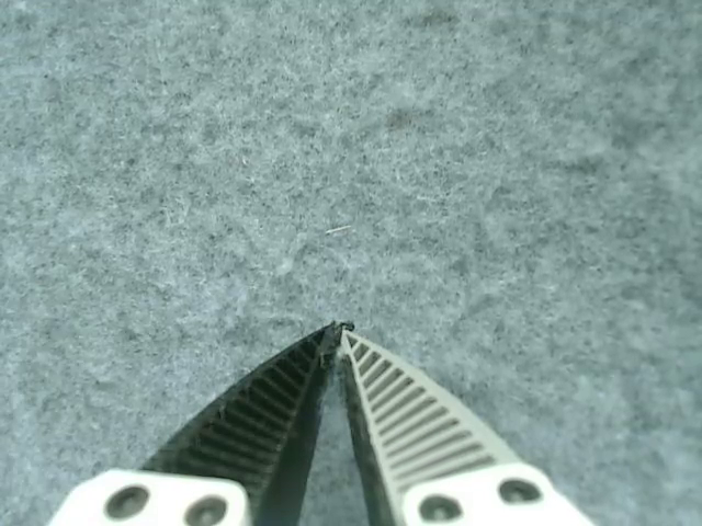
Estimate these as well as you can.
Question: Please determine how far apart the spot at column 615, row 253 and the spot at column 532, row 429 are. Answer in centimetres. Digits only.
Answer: 5.0

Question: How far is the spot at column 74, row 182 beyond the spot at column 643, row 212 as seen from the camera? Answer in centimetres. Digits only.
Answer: 3.0

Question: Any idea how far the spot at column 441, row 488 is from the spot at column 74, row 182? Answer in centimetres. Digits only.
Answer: 14.5

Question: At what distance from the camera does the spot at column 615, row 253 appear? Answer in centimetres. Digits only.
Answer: 12.9

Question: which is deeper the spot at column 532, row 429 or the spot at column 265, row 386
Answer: spot at column 532, row 429

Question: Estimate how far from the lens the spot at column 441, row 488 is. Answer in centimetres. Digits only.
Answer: 7.4

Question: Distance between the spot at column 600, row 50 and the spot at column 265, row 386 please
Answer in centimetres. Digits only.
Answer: 12.3

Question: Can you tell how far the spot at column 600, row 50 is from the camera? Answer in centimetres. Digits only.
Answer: 13.5

